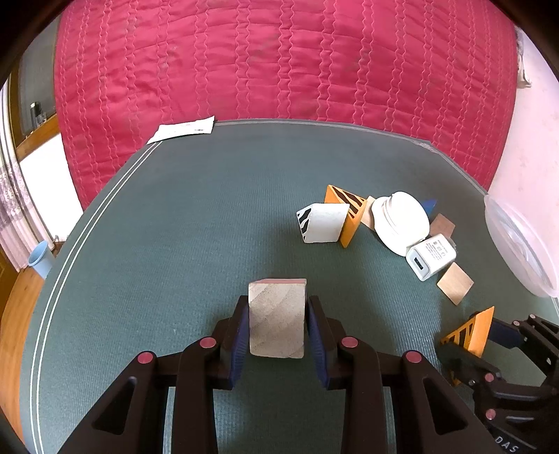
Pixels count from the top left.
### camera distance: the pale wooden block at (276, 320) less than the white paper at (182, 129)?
Yep

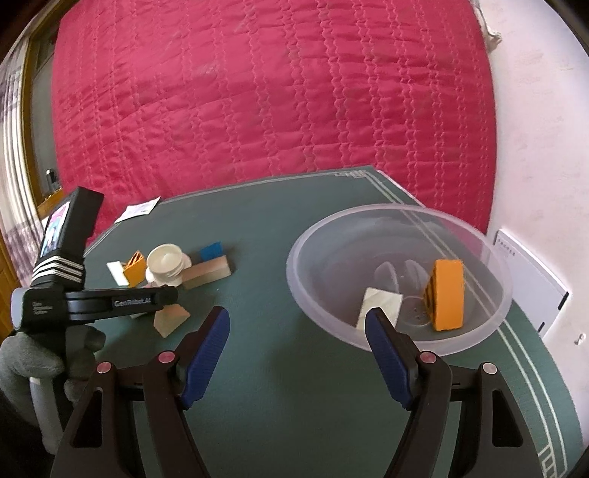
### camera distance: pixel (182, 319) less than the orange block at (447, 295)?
Nope

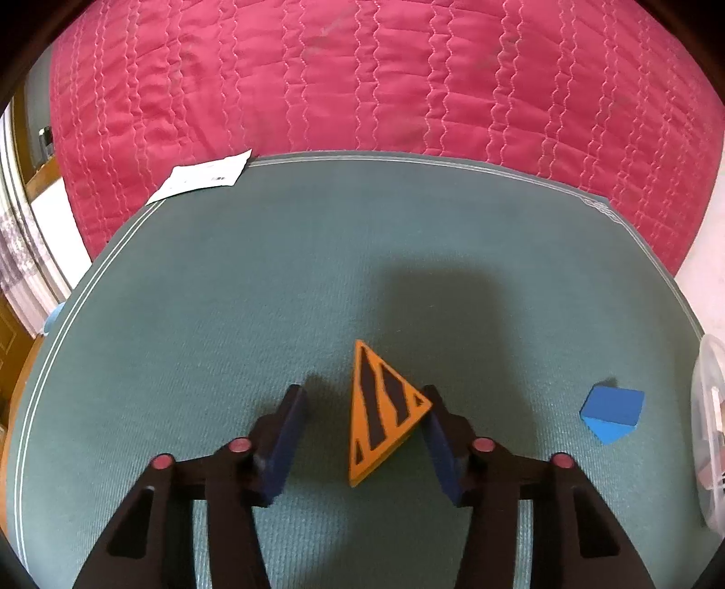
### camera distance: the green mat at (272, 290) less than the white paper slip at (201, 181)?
Yep

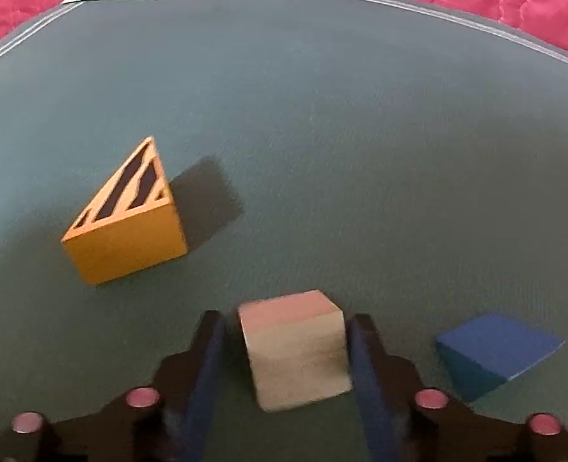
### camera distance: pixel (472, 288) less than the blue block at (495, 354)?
Nope

